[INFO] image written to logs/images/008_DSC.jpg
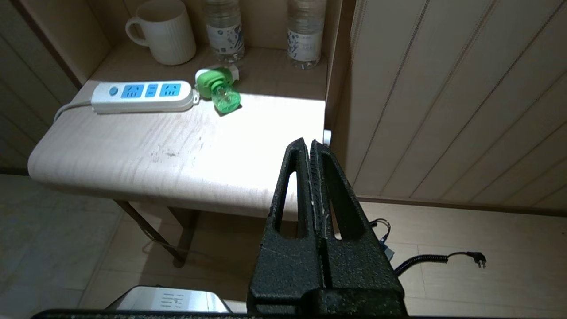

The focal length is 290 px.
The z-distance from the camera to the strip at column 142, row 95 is 0.512 meters.
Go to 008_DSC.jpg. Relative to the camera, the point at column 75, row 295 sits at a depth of 0.966 meters.
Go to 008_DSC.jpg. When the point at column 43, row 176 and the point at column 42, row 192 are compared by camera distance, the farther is the point at column 42, row 192.
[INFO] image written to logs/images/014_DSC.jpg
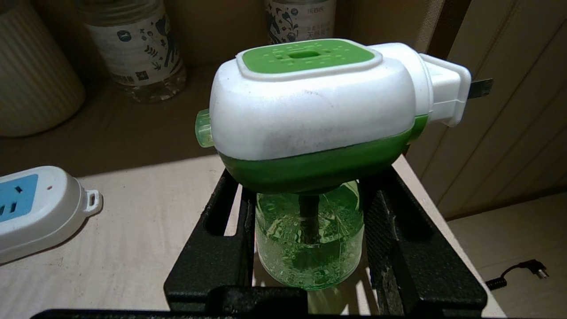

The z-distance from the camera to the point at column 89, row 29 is 0.228 meters.
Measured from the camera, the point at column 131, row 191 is 0.214 meters away.
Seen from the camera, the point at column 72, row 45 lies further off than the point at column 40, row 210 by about 0.112 meters.
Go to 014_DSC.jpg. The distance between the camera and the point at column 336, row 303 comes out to 0.159 meters.
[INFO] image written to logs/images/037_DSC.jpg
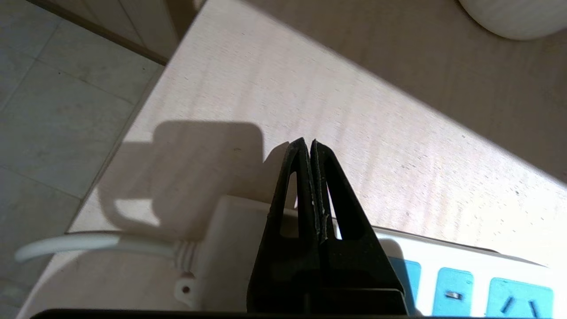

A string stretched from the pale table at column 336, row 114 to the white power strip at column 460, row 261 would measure 0.091 meters.
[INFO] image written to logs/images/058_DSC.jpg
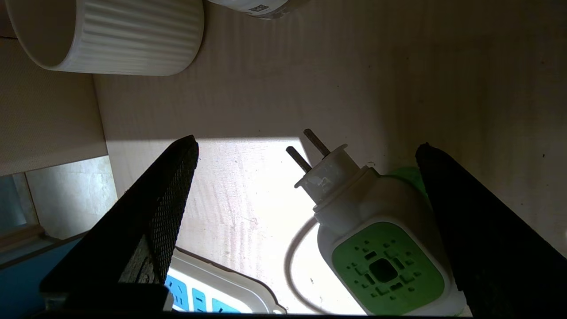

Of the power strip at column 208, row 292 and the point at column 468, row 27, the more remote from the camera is the power strip at column 208, row 292.
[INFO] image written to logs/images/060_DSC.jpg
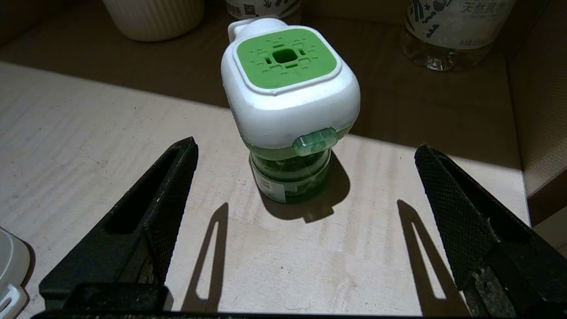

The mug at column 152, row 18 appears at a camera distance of 0.251 meters.
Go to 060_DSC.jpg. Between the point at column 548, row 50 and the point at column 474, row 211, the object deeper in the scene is the point at column 548, row 50.
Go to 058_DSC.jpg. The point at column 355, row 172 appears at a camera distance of 0.118 meters.
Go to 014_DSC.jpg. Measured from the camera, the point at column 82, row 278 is 0.173 meters away.
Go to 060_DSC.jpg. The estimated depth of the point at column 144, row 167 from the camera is 0.184 meters.
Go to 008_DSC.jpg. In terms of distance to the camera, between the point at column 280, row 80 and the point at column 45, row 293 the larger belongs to the point at column 45, row 293.
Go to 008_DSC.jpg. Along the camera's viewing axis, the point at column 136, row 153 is 0.475 meters out.
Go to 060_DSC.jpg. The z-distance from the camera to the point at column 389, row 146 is 0.182 meters.
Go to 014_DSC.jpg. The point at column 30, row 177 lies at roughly 0.187 meters from the camera.
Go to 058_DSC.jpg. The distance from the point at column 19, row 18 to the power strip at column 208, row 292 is 0.239 meters.
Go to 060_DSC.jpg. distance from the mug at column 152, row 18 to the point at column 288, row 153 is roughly 0.221 meters
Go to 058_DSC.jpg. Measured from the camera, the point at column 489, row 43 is 0.139 meters away.
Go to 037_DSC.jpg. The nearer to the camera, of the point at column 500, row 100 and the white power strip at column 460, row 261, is the white power strip at column 460, row 261.
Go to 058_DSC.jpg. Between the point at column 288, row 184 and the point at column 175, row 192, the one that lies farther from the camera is the point at column 288, row 184.
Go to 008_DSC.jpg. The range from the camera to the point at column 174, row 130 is 0.504 meters.
